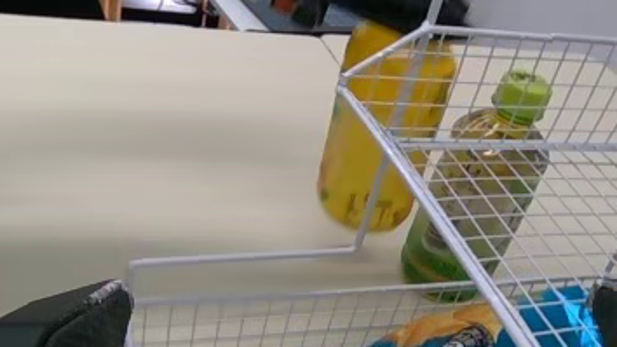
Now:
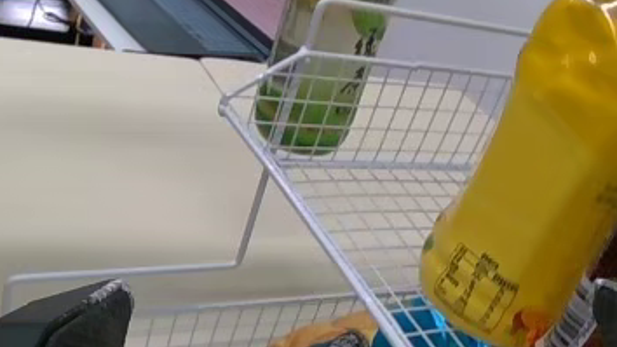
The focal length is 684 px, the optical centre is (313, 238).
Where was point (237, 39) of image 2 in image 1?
hidden
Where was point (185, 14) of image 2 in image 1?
out of view
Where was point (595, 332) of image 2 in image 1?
out of view
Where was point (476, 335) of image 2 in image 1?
hidden
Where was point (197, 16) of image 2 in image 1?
out of view
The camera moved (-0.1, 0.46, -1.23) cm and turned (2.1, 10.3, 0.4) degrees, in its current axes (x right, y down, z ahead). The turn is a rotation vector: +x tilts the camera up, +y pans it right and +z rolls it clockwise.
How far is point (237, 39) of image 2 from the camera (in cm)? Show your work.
Same point in image 1: hidden, so can't triangulate
Depth ~ 118.3 cm
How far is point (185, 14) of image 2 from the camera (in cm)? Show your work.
Same point in image 1: out of view, so can't triangulate
Depth ~ 119.9 cm
